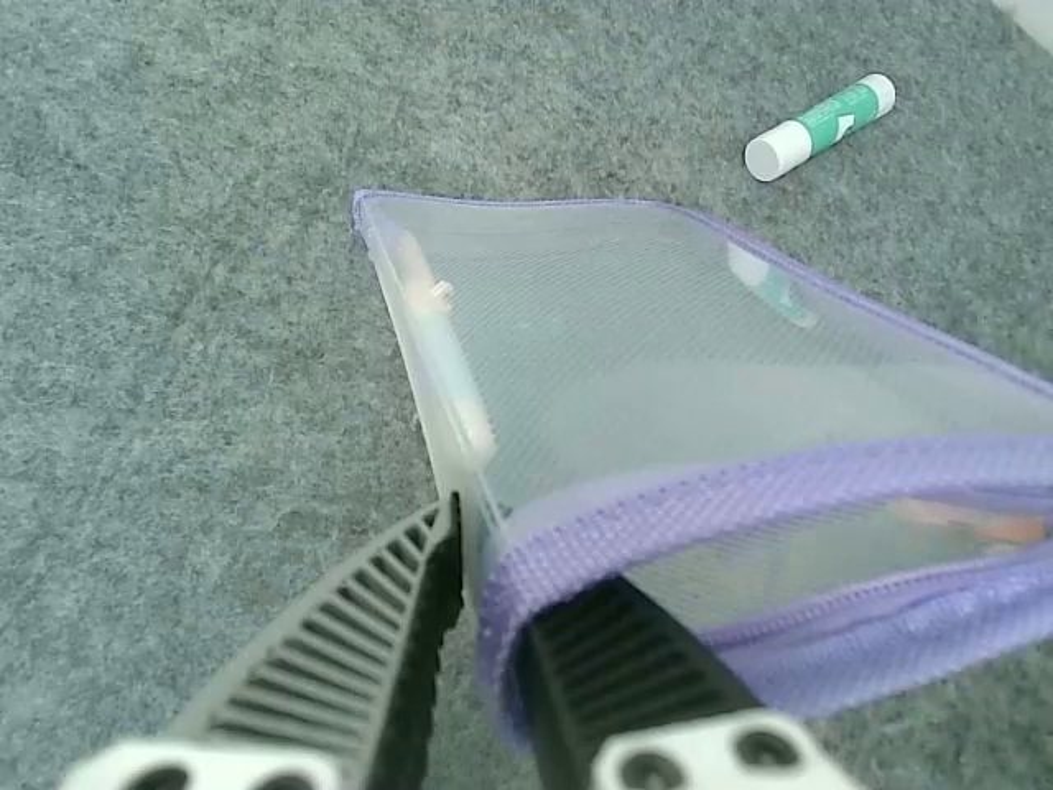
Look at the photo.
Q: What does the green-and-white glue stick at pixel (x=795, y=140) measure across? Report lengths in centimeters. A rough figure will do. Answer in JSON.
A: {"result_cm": 2}
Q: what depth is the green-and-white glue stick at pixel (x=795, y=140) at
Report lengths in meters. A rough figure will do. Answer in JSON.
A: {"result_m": 0.34}
